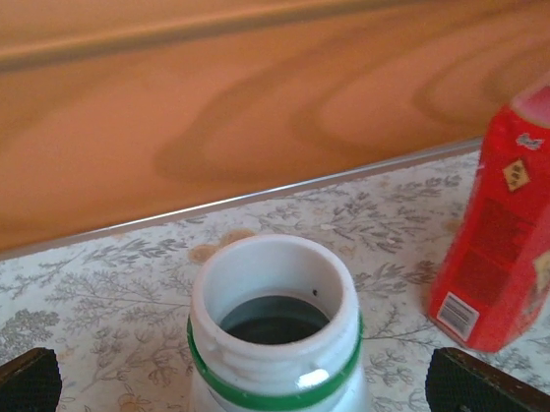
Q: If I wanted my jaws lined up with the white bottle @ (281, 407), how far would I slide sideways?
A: Right by 0.008m.
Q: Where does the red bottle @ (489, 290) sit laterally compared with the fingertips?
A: Right by 0.159m.
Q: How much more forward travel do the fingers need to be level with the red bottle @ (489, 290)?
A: 0.133m.
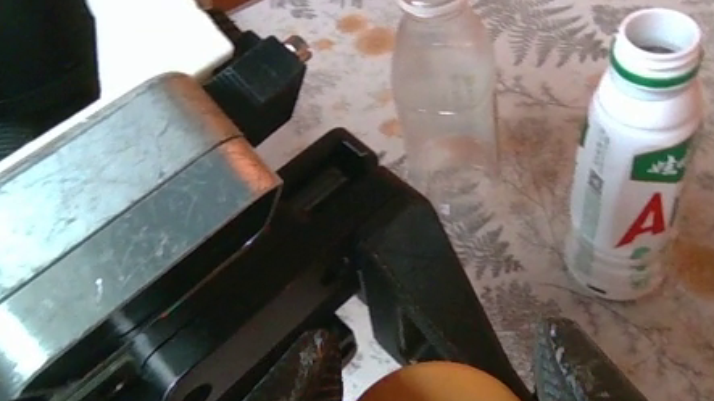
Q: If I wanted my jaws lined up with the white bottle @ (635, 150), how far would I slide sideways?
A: Right by 0.101m.
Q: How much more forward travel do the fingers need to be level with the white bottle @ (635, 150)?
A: 0.198m.
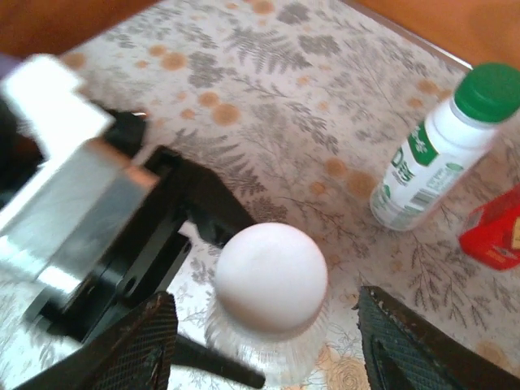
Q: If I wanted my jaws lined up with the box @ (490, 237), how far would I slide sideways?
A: Right by 0.224m.
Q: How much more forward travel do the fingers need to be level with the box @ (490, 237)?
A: 0.188m.
